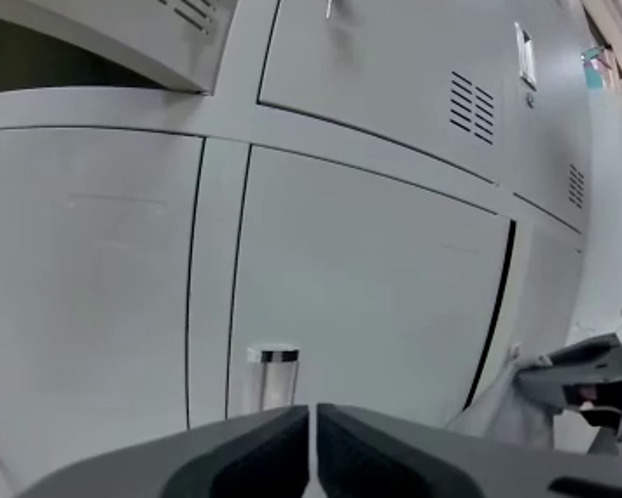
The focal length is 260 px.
How far away from the viewer does the surface at [278, 250] sit? Reply in plain English.

Around 18.6 centimeters.

Please report the distance between the lens and the surface at [390, 226]. Reply in plain English.

21.4 centimeters, roughly.

How distant is the surface at [390, 226] from the surface at [287, 390]? Reply in plain English.

~16.0 centimeters

hey which is further back, the surface at [469, 269] or the surface at [378, 159]
Reply in plain English.

Looks like the surface at [469, 269].

distance from the surface at [278, 250] to the surface at [469, 264]? Reply in plain English.

approx 19.7 centimeters

Is the surface at [287, 390] or is the surface at [469, 264] the farther one from the camera? Reply in plain English.

My answer is the surface at [469, 264].

